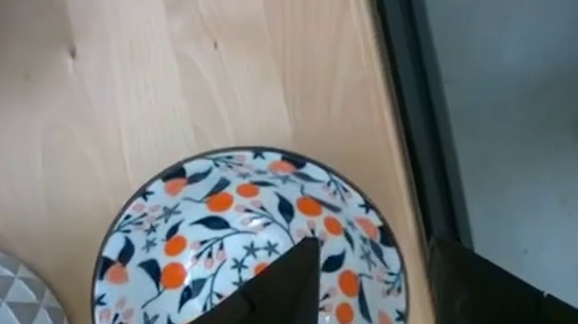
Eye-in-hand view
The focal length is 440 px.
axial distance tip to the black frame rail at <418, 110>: 5.0 in
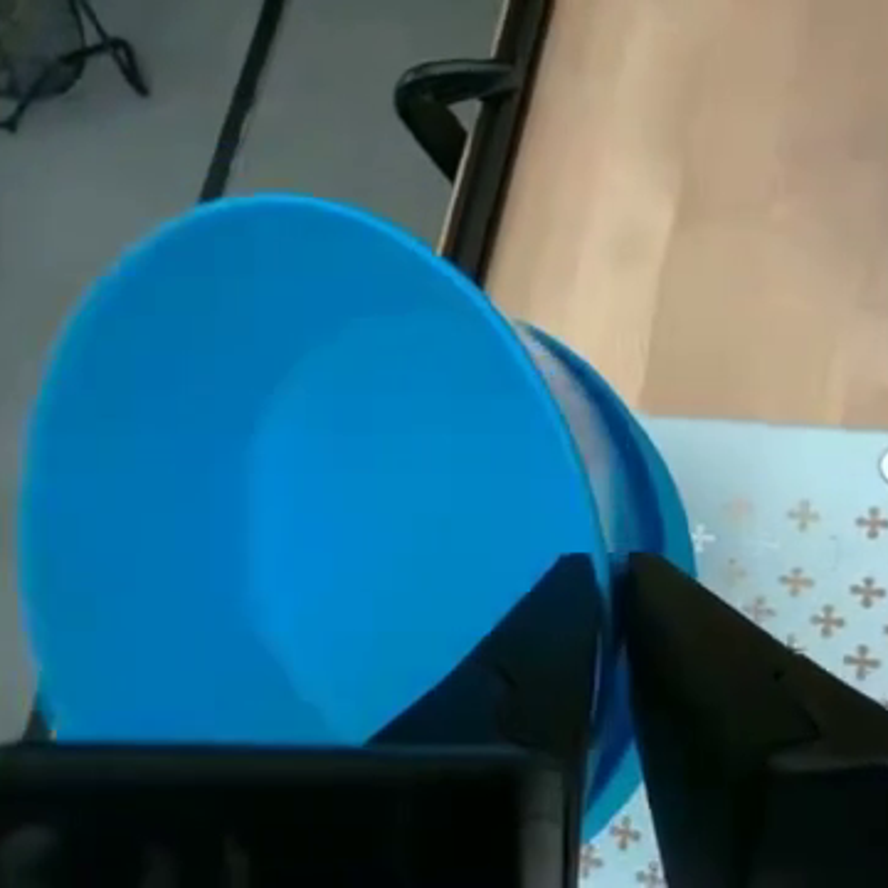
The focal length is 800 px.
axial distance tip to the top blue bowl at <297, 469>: 2.1 in
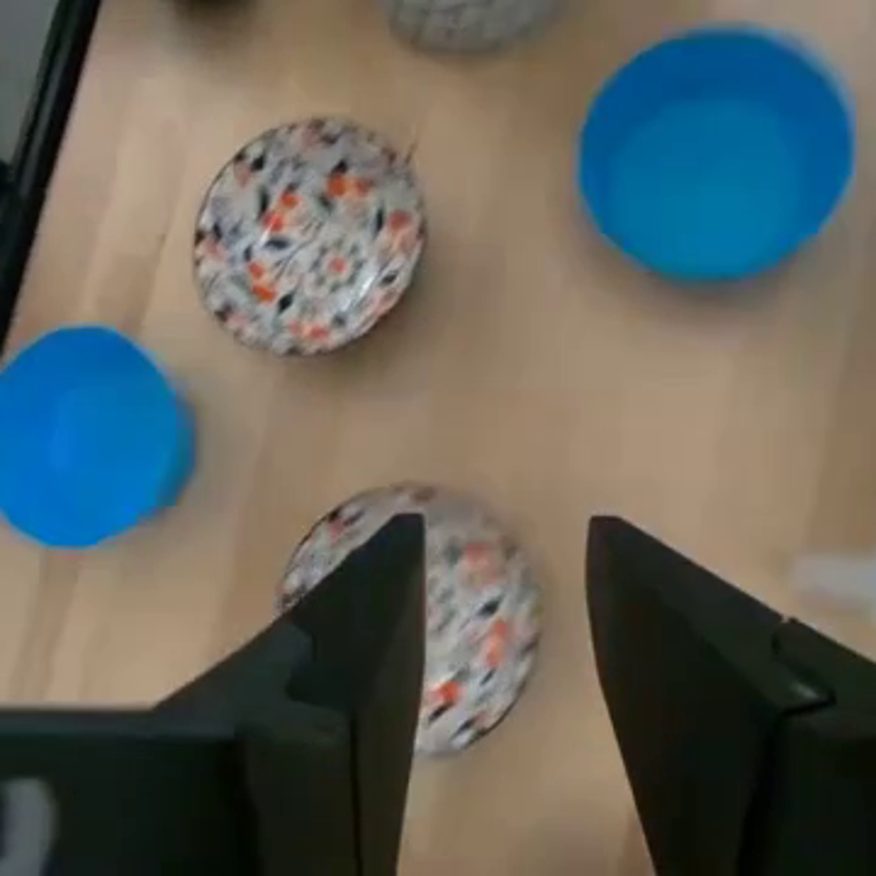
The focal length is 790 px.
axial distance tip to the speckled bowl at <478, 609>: 8.7 in
